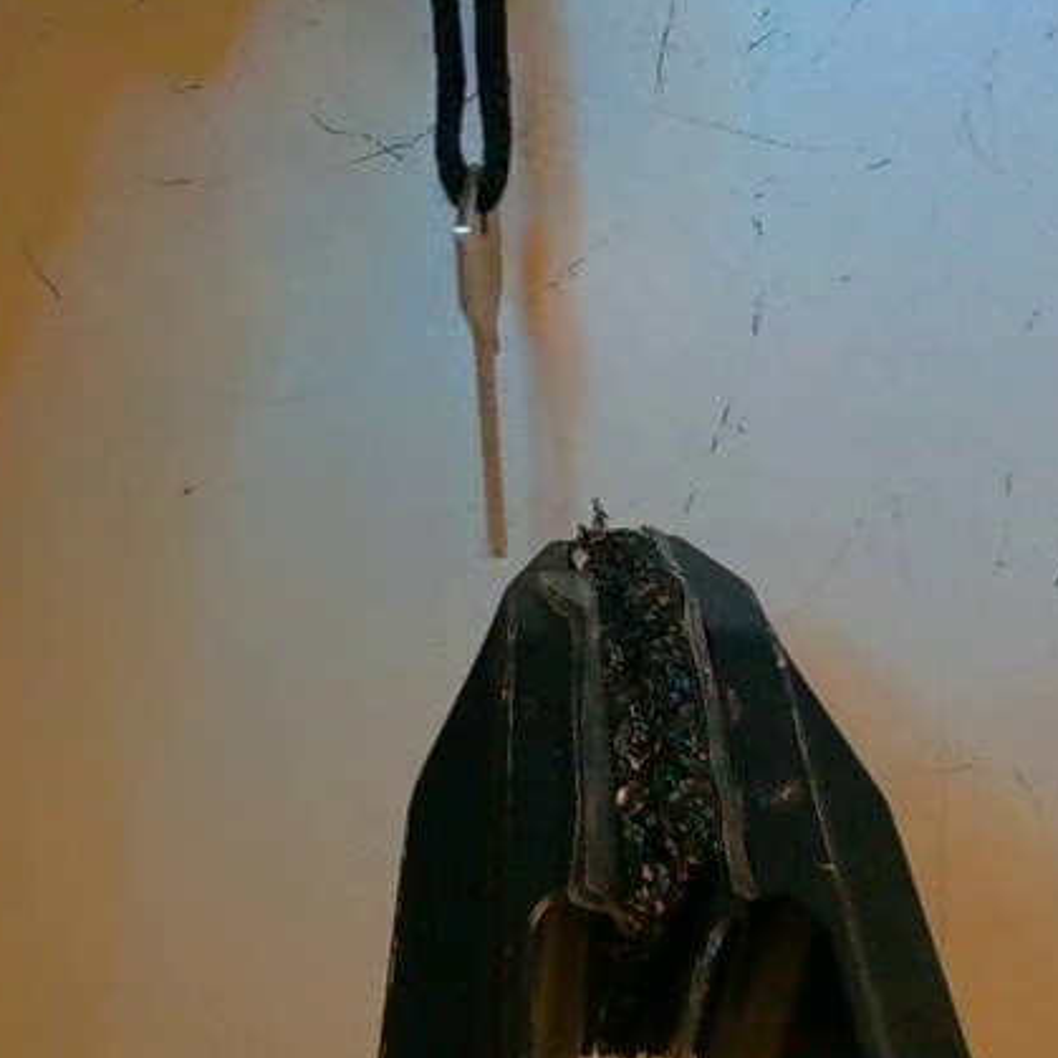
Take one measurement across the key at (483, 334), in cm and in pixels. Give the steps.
Real span ≈ 5.0 cm
Edge pixels: (473, 170), (498, 555)
Span in pixels = √((498 - 473)² + (555 - 170)²) = 386 px
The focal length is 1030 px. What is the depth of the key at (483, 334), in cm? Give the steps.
Depth = focal length · real span / span in pixels = 1030 · 5.0 / 386 = 13.3 cm
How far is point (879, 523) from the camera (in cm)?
11.7
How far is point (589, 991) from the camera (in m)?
0.068
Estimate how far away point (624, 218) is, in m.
0.123
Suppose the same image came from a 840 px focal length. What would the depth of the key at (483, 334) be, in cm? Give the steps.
Depth = focal length · real span / span in pixels = 840 · 5.0 / 386 = 10.9 cm
